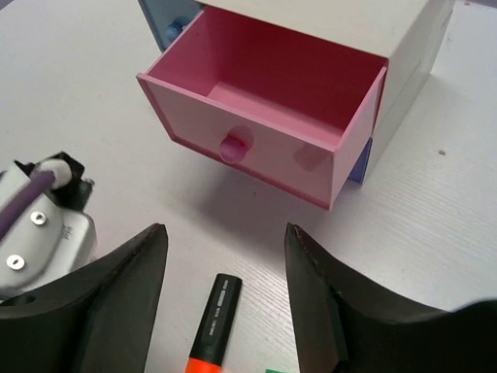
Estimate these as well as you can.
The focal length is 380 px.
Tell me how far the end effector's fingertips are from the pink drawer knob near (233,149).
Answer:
0.120 metres.
